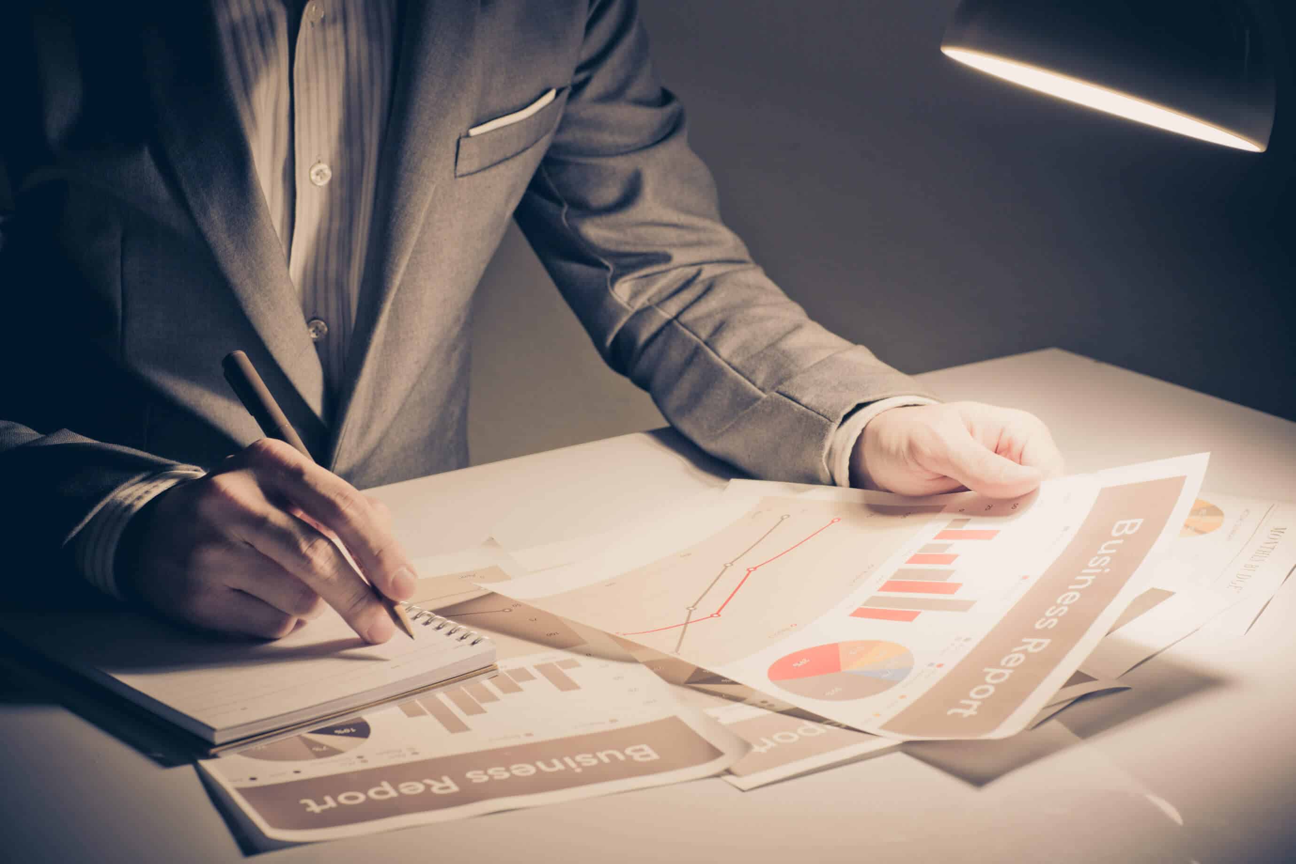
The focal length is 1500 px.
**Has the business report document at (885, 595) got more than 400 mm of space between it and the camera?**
Yes

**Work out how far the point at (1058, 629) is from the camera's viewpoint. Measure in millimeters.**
592

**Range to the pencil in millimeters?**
651

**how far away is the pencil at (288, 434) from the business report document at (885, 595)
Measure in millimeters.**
266

